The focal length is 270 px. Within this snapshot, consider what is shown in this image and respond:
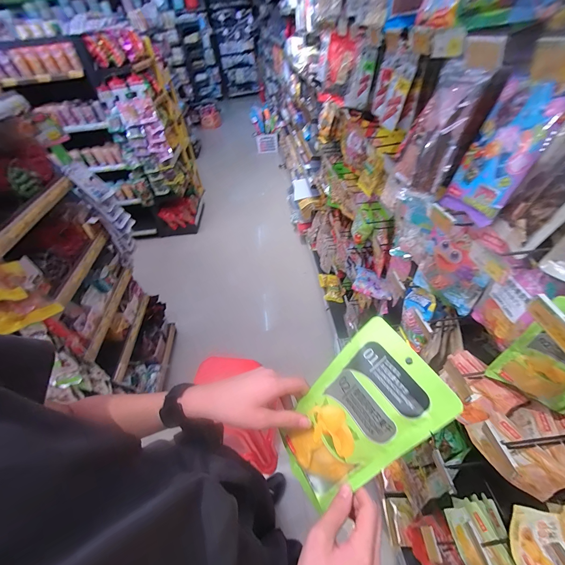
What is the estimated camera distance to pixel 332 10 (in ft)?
3.796

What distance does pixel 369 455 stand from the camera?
12.08 inches

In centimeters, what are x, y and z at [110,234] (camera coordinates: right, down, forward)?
(-85.5, -23.6, 133.3)

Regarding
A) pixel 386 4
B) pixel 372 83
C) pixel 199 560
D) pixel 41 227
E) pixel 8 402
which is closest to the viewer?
pixel 8 402

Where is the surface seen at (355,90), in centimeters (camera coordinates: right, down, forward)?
(31.9, -84.0, 117.5)

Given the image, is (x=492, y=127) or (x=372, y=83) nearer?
(x=492, y=127)

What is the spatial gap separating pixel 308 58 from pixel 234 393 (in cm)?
207.7

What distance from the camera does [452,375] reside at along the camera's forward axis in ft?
2.024

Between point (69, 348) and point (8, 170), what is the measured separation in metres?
0.639

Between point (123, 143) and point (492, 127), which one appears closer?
point (492, 127)

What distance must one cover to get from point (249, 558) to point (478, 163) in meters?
0.813

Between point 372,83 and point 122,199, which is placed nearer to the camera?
point 372,83

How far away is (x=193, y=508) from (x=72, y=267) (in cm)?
115.3

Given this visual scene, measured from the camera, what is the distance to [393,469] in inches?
45.51

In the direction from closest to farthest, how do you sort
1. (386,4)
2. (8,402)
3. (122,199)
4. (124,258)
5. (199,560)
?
(8,402) < (199,560) < (386,4) < (124,258) < (122,199)

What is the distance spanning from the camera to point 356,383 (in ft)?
1.047

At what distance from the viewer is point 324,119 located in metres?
1.585

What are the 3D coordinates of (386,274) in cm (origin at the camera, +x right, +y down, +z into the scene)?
(43.9, -3.4, 113.9)

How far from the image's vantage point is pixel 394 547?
3.420 feet

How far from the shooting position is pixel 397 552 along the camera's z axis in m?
1.064

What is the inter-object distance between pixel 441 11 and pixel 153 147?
7.108ft

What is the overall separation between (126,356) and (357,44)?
1.817 meters

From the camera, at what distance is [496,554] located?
638 millimetres
